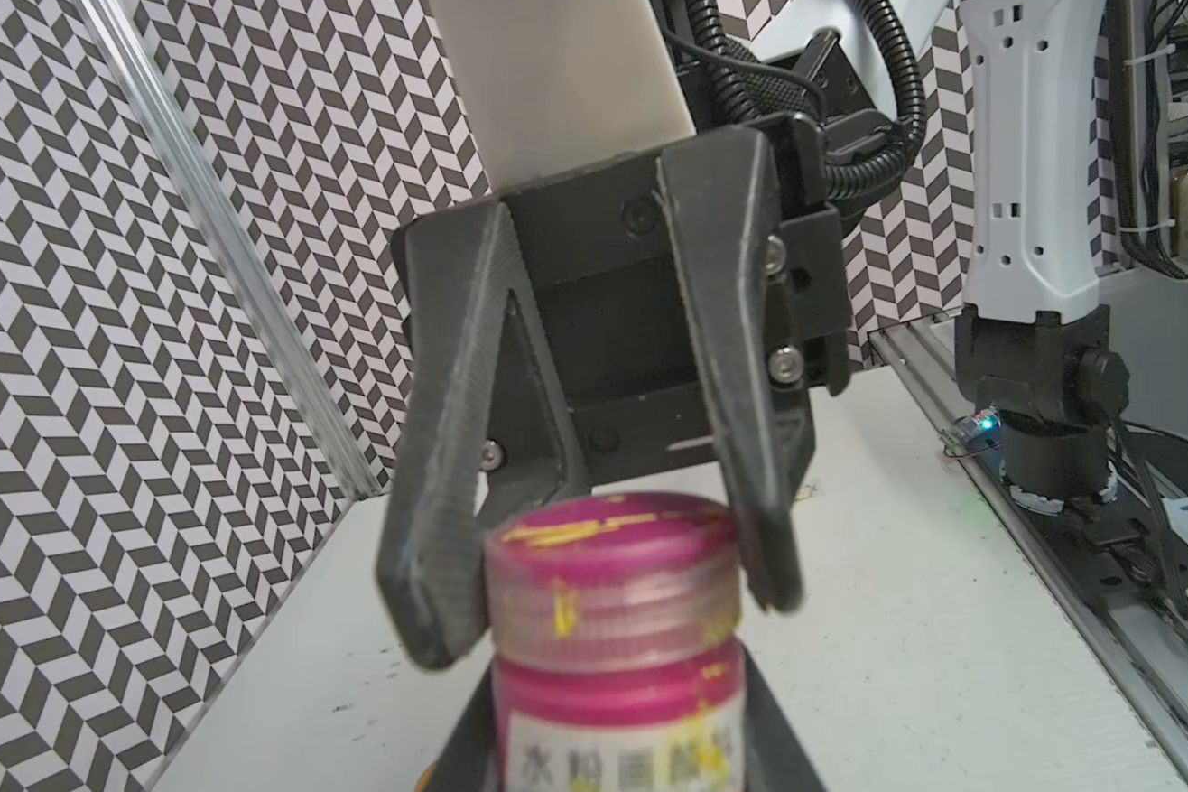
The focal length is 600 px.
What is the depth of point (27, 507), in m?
0.482
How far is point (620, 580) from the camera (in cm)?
6.8
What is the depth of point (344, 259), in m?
0.756
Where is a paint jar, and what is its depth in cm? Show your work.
Position in the image: (612, 571)
Opposite edges: (493, 662), (741, 650)
Size in pixels = √((741 − 493)² + (662 − 650)²) = 248 px
Real size ≈ 2.9 cm
Distance from the camera = focal length × real size / size in pixels = 600 × 2.9 / 248 = 7.0 cm
